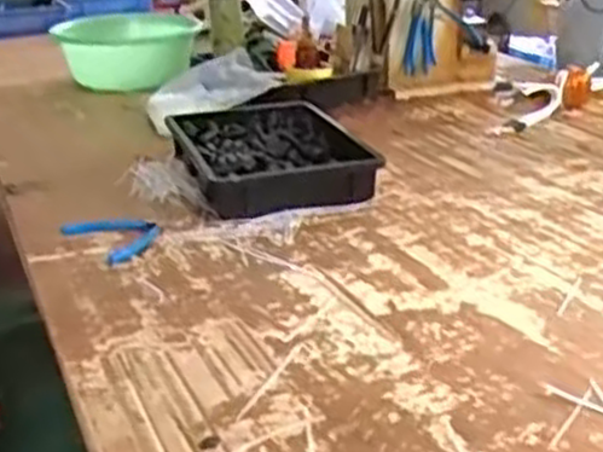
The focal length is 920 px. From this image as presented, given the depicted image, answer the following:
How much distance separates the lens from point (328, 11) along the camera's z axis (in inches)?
81.95

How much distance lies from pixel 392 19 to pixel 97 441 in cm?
122.8

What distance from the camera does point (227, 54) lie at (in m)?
1.767

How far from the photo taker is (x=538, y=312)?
0.927 m

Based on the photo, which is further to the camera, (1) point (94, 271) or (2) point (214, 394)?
(1) point (94, 271)

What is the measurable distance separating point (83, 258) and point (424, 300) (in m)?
0.416

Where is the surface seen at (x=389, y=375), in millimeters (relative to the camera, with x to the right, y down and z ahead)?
(80, 135, 825)

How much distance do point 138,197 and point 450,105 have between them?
69.6 cm

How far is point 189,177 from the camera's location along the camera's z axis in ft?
4.444

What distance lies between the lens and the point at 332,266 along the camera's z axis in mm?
1059

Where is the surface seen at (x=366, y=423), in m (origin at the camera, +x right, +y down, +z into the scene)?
(0.054, 0.163, 0.752)

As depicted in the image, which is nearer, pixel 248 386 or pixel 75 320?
pixel 248 386

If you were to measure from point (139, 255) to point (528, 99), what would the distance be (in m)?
0.848

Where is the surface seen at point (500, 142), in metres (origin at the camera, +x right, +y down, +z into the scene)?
(0.326, -0.137, 1.497)

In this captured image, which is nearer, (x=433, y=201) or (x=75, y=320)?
(x=75, y=320)

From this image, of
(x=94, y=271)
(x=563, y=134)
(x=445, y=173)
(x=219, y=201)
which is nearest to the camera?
(x=94, y=271)

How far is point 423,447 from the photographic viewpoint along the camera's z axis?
719mm

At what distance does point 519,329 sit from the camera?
89.5 cm

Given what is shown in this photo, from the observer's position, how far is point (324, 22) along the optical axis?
2.081 meters

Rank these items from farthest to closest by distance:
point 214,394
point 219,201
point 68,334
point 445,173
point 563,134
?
point 563,134 → point 445,173 → point 219,201 → point 68,334 → point 214,394

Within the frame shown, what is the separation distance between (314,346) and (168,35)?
124.5 centimetres

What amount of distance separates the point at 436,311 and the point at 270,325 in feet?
0.565

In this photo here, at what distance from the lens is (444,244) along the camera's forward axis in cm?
110.7
